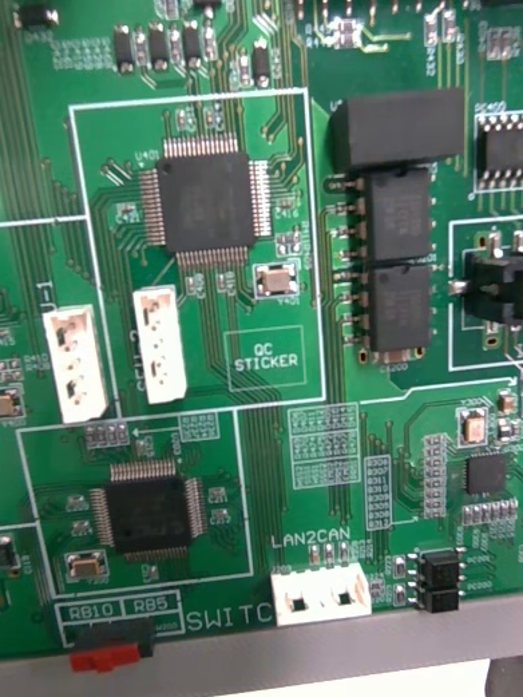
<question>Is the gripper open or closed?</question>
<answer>No gripper can be clearly seen in the photo, so it's not possible to tell.</answer>
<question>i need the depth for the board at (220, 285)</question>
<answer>6.1 cm.</answer>
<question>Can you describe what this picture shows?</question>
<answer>It shows a close-up of a green circuit board with black chips, white connectors, white printed labels and a small red switch near its bottom edge.</answer>
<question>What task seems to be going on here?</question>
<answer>Possibly inspecting or working on a circuit board</answer>
